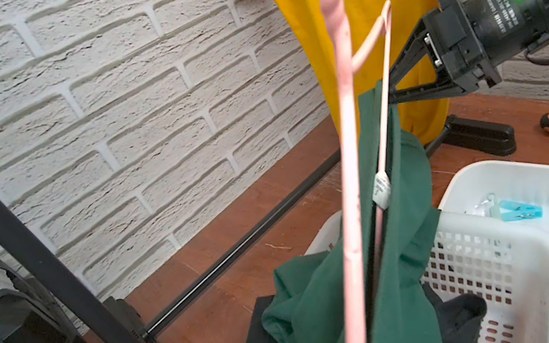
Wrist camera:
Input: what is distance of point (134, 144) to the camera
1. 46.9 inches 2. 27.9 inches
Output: 2
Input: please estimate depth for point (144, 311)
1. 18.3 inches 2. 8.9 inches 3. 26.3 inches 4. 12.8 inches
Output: 3
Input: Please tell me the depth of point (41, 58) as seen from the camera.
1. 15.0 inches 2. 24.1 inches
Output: 2
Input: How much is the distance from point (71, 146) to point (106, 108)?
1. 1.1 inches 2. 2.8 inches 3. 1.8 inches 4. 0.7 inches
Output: 2
